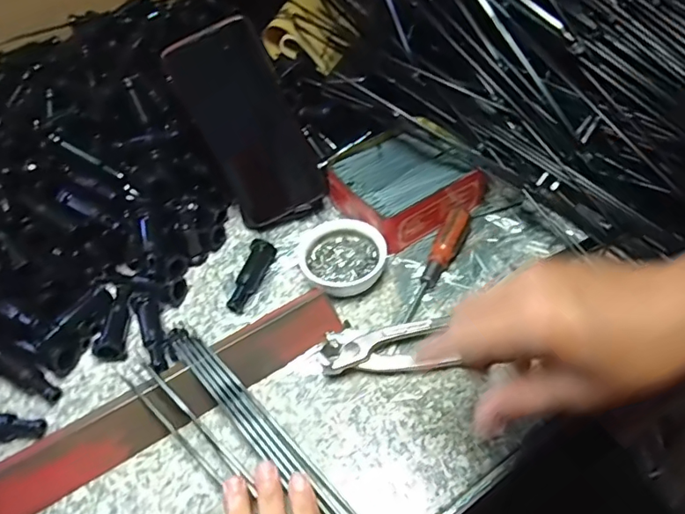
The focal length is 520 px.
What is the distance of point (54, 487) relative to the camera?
0.35m

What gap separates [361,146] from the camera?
1.648 ft

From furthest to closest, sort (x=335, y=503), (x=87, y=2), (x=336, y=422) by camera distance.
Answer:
1. (x=87, y=2)
2. (x=336, y=422)
3. (x=335, y=503)

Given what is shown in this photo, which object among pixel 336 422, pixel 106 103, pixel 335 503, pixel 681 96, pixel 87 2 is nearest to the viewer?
pixel 335 503

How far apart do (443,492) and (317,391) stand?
4.37 inches

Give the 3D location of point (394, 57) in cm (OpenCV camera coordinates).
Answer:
(5.3, -20.1, 52.5)

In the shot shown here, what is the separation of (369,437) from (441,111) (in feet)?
1.00

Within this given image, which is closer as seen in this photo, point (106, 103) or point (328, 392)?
point (328, 392)

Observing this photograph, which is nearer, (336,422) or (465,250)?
(336,422)

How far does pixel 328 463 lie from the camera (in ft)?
1.15

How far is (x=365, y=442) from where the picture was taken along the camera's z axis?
360 mm

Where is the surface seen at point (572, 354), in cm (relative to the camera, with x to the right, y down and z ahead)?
(10.6, 4.5, 24.0)

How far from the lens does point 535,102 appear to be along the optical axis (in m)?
0.46

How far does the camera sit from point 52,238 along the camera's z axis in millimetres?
437

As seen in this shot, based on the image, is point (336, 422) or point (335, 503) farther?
point (336, 422)

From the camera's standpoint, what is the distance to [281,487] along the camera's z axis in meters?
0.32

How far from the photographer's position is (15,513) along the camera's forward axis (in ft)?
1.12

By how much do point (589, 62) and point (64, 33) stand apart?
1.782ft

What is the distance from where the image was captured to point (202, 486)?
34.7 centimetres

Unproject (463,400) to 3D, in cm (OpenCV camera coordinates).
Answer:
(8.6, 10.3, 37.2)

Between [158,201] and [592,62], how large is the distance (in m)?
0.39

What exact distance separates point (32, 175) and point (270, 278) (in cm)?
23.4

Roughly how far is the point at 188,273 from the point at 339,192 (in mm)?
157
